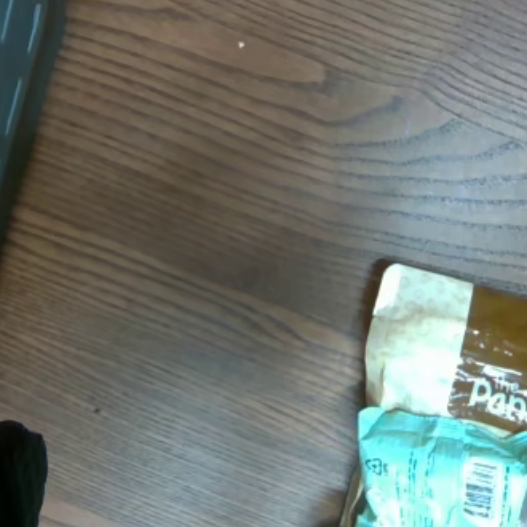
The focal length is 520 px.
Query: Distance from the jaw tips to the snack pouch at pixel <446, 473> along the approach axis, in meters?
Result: 0.100 m
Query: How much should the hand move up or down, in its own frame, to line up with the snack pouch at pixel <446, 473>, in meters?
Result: 0.115 m down
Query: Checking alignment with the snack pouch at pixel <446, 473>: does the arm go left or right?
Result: Right
